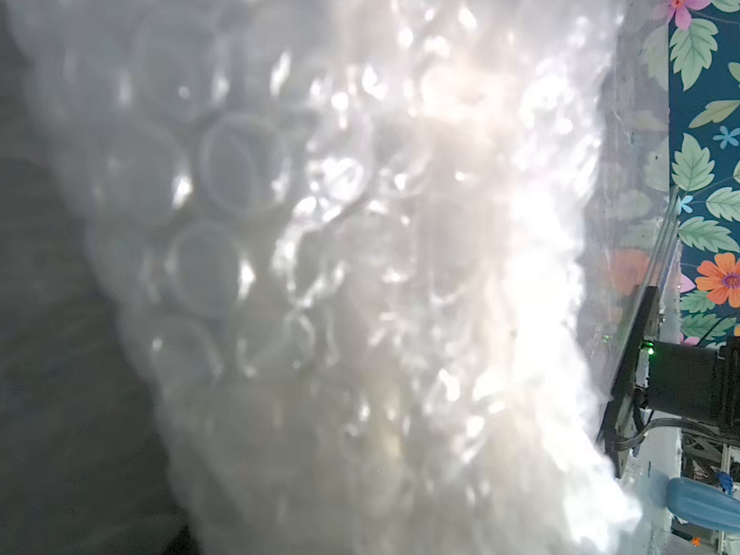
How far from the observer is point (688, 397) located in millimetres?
354

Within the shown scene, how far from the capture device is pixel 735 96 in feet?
1.59

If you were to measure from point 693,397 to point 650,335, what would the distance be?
6.8cm

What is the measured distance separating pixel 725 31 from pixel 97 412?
2.186 feet

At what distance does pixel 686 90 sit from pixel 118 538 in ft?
2.21

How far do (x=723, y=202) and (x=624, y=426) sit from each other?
39.4 centimetres

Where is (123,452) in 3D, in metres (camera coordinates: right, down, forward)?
(-0.043, 0.028, 0.079)

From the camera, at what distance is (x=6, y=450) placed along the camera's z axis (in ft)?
0.22

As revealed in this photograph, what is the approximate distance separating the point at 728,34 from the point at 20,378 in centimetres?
67.3

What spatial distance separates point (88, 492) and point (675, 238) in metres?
0.68

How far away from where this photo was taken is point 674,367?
0.37 m

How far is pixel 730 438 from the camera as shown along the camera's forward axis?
327mm

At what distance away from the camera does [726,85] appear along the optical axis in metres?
0.48

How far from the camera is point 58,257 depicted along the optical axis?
0.219 ft

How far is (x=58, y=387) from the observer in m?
0.07

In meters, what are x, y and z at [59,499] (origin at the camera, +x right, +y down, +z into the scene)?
(-0.049, 0.033, 0.073)

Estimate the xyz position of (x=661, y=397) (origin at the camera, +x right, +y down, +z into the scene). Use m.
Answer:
(0.257, 0.098, 0.367)

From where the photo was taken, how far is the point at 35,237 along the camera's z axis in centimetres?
6.4
